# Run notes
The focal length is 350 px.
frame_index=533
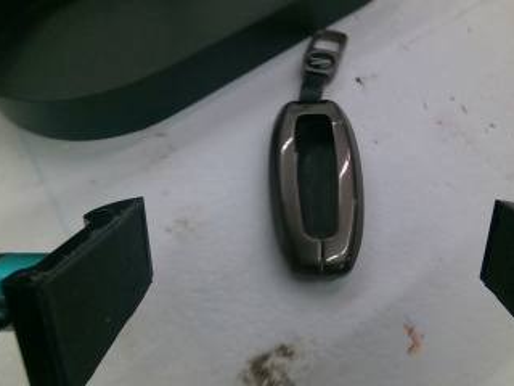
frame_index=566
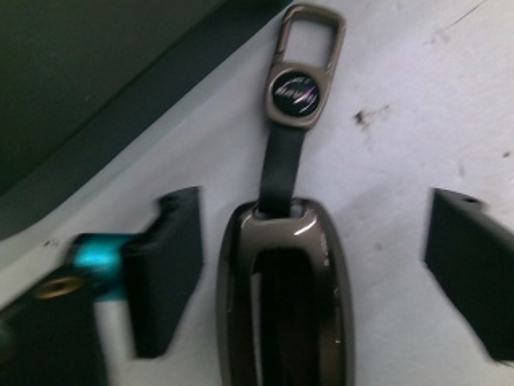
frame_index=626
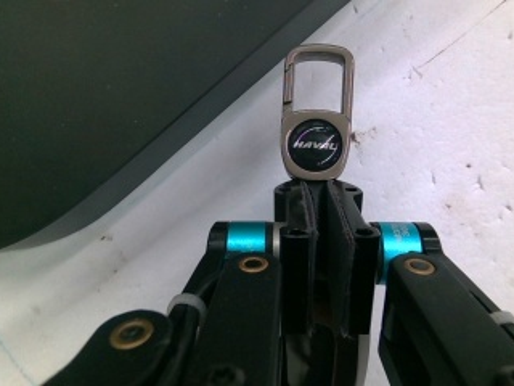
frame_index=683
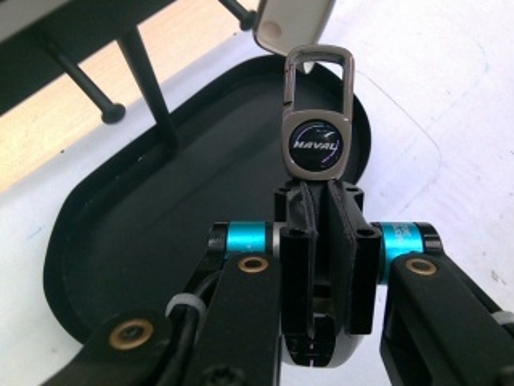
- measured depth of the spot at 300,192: 9.9 centimetres
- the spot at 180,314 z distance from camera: 6.5 centimetres
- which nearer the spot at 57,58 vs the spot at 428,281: the spot at 428,281
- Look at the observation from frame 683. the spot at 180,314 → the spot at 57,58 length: 11.9 centimetres
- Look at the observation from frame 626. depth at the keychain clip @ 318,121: 10.0 centimetres
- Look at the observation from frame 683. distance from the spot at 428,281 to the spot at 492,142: 35.0 centimetres
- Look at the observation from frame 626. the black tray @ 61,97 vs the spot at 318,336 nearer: the spot at 318,336
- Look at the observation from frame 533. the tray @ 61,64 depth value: 22.2 centimetres
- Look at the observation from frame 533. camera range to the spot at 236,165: 17.8 centimetres
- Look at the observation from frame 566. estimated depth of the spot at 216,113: 12.3 centimetres
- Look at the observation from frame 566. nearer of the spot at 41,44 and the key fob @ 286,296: the key fob @ 286,296
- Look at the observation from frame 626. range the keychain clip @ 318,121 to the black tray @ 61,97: 11.9 centimetres
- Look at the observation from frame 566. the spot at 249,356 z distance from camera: 10.4 centimetres
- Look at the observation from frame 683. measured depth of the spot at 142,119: 33.3 centimetres
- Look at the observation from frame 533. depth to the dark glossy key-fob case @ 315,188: 15.2 centimetres
